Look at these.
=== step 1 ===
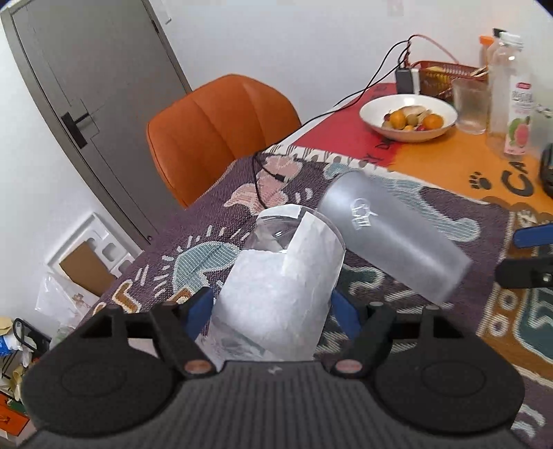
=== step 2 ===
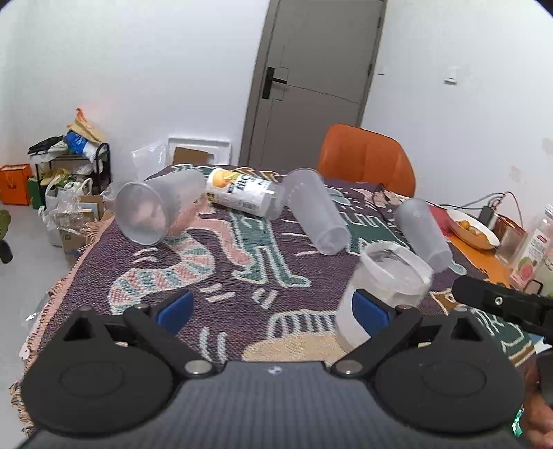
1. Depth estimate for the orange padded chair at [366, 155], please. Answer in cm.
The depth is 99 centimetres.
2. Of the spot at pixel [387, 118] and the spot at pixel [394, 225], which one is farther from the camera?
I think the spot at pixel [387, 118].
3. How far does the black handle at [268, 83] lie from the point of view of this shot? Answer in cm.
I'd say 155 centimetres.
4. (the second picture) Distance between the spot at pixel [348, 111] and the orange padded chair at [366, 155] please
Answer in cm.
About 98 centimetres, straight-line.
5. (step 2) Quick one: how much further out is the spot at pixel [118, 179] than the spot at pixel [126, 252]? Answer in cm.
The gap is 138 centimetres.
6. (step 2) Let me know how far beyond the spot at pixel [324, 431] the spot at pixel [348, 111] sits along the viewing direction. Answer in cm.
About 171 centimetres.
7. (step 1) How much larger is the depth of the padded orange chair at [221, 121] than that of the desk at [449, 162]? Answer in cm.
Depth difference is 37 centimetres.
